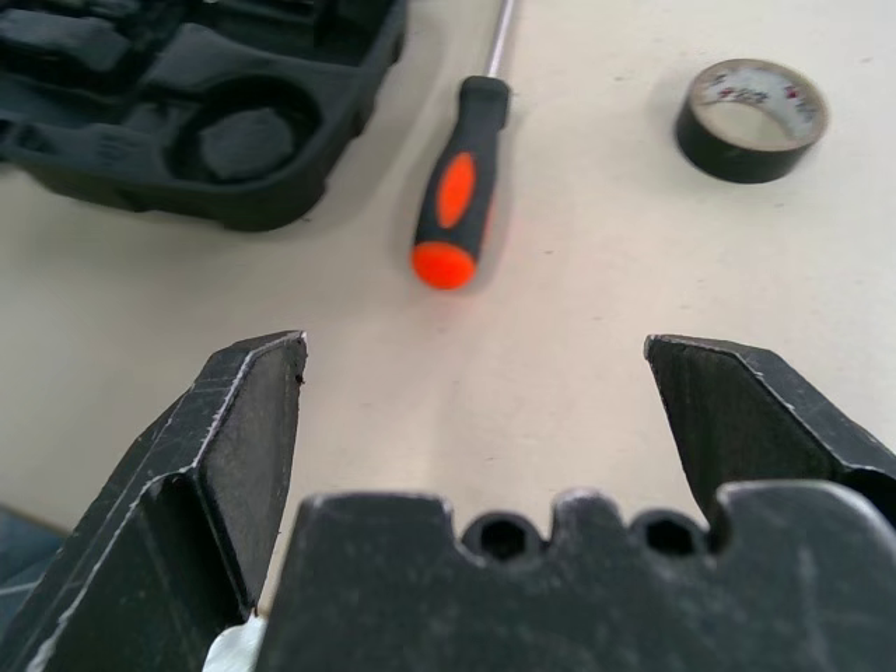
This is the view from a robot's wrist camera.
Operator: What is the true 3D distance from the black tool case at pixel <213, 111> to the small dark tape roll at pixel <760, 84>?
A. 0.819 metres
B. 0.220 metres
C. 0.424 metres
Robot: B
Operator: Can you estimate how wide the small dark tape roll actually is?
A. 0.050 metres
B. 0.087 metres
Robot: A
Operator: Need the farther of the small dark tape roll and the black-and-orange screwdriver from the camera.
A. the black-and-orange screwdriver
B. the small dark tape roll
Robot: B
Operator: Range to the black tool case?
A. 0.109 metres
B. 0.774 metres
C. 0.210 metres
D. 0.403 metres
Robot: C
